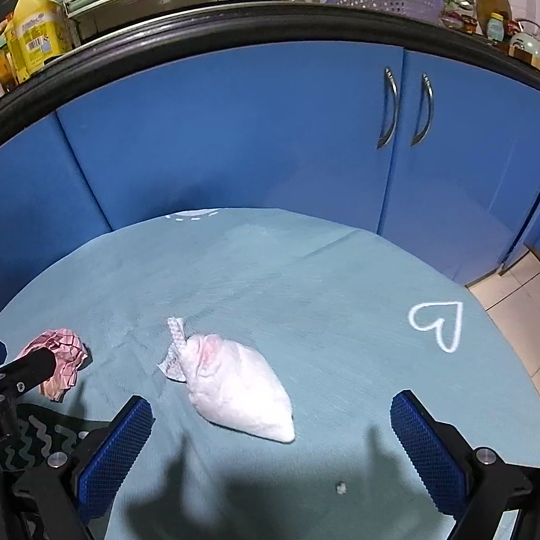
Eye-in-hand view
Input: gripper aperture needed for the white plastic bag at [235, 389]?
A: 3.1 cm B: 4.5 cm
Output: B
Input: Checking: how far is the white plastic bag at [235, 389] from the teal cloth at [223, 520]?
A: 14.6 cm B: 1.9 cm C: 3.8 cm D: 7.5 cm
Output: D
